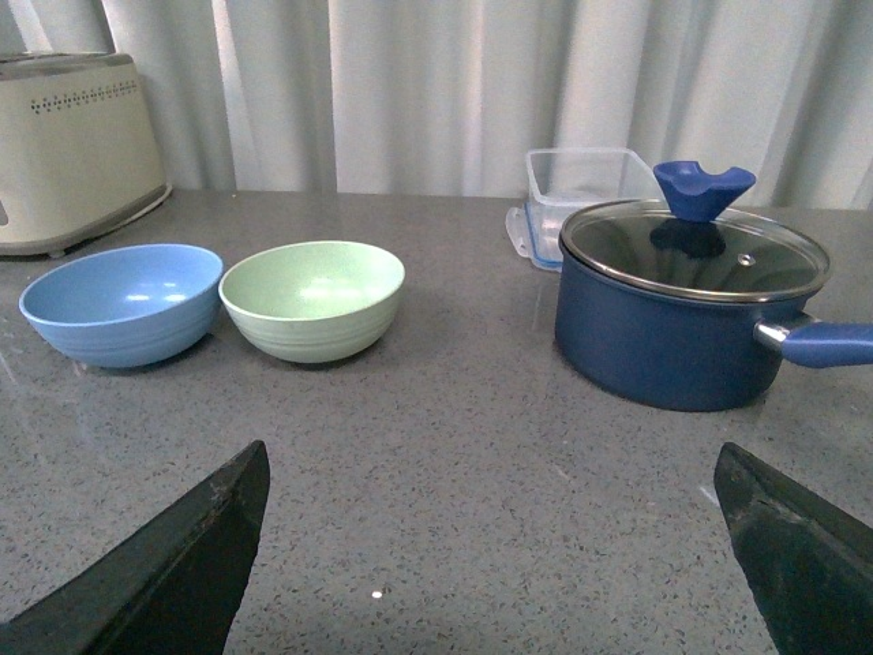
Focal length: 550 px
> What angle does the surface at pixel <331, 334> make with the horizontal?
78°
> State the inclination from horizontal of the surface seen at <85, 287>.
61°
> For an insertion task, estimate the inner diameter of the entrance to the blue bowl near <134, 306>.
125 millimeters
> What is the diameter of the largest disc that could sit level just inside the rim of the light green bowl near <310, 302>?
127 millimeters
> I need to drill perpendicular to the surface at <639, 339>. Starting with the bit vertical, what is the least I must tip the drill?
86°
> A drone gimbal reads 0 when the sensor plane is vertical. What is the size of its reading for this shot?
30°
